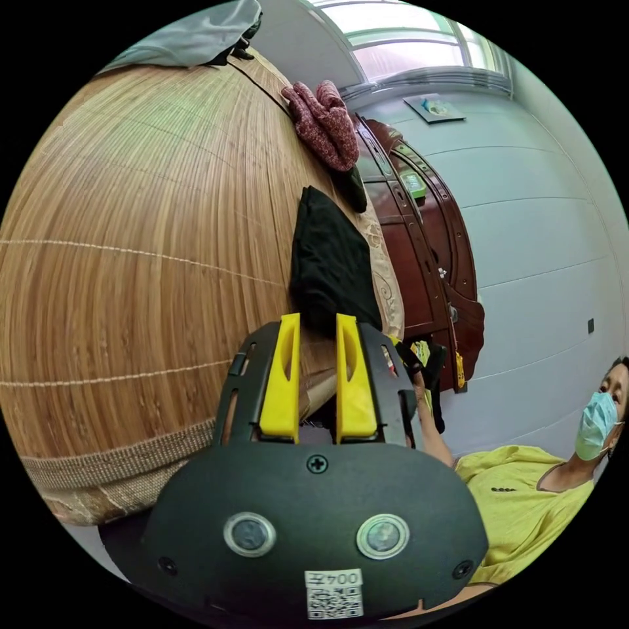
### Taking 0.4 meters as the threshold, is pixel column 343, row 200 beyond it from the camera? Write 1 for yes and 0 for no.
1

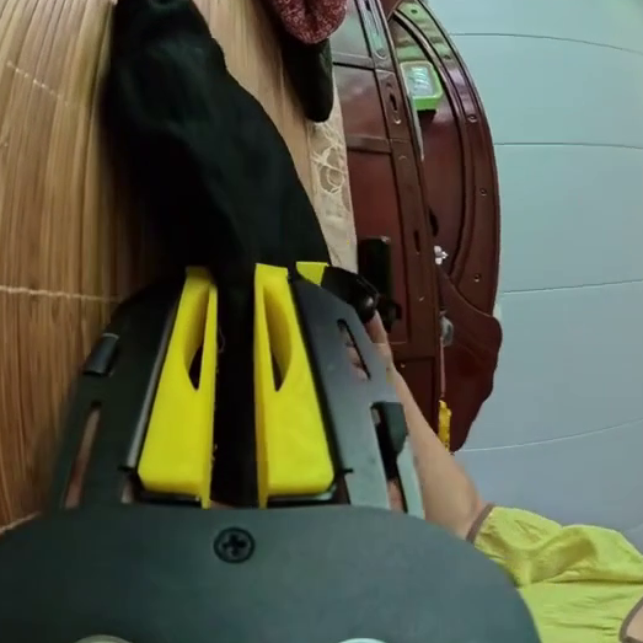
### Taking 0.54 meters as the threshold, is pixel column 487, row 123 beyond it from the camera? Write 1 for yes and 0 for no.
1

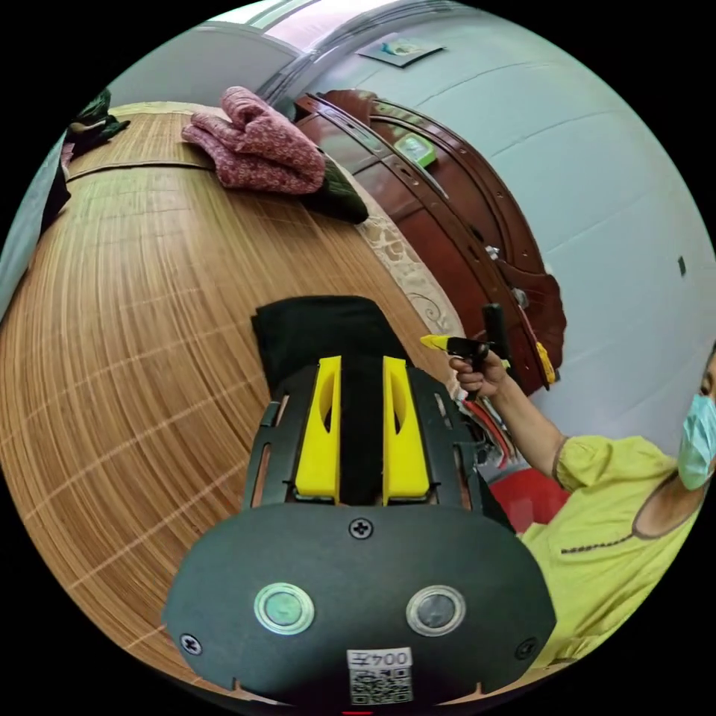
### Taking 0.3 meters as the threshold, is pixel column 171, row 333 beyond it from the camera? Write 1 for yes and 0 for no.
0

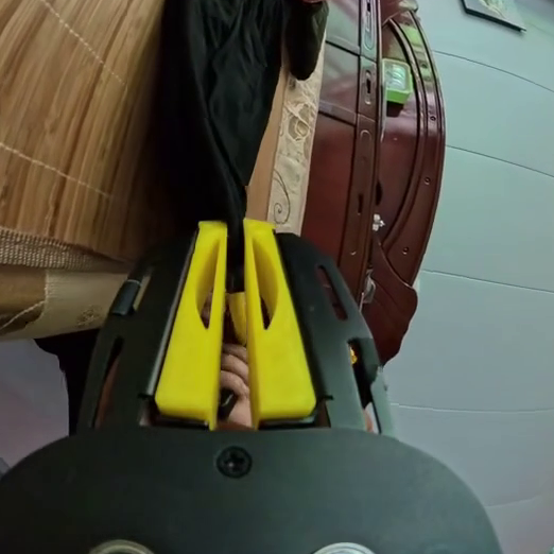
### Taking 3 meters as the threshold, is pixel column 439, row 422 beyond it from the camera? Write 1 for yes and 0 for no.
0

